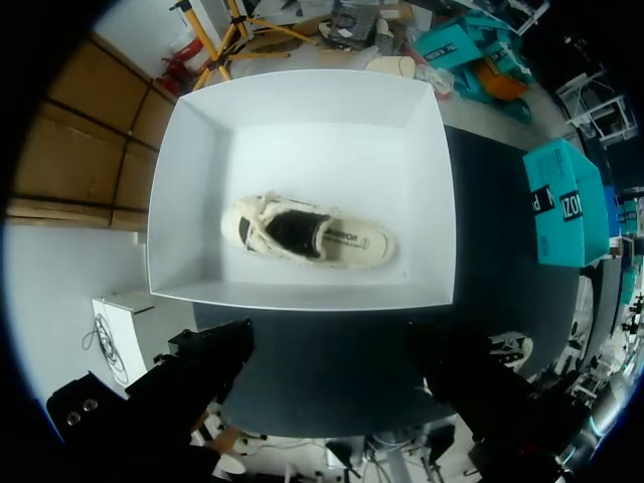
Tell me the distance between the camera and the spot at pixel <191, 213>. (Unit: meters) -> The camera depth at the spot at pixel <191, 213> is 0.302 metres.
Give me the range from the camera to the boxed shoe near <307, 236>. (Unit: meters) -> In camera coordinates, the boxed shoe near <307, 236> has a depth of 0.264 metres.
Would the spot at pixel <237, 85> be farther from the viewpoint than the spot at pixel <404, 146>? Reply YES or NO. -> NO
Which sits closer to the camera, the spot at pixel <423, 148> or the spot at pixel <378, 346>, in this frame? -> Between the spot at pixel <423, 148> and the spot at pixel <378, 346>, the lens is nearest to the spot at pixel <423, 148>.
